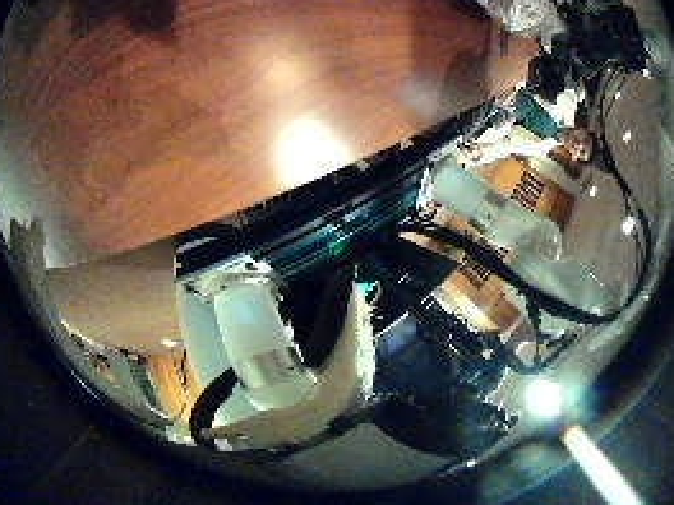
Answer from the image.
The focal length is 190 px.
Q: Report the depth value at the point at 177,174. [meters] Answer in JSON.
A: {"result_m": 0.090}
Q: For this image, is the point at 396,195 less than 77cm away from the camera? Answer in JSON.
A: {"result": true}
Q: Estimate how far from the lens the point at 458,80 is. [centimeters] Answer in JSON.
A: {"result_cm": 13.1}
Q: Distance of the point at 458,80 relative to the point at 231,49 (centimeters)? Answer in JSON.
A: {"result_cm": 23.0}
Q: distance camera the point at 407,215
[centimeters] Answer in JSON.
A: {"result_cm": 46.5}
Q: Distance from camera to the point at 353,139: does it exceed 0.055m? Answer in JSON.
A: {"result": true}
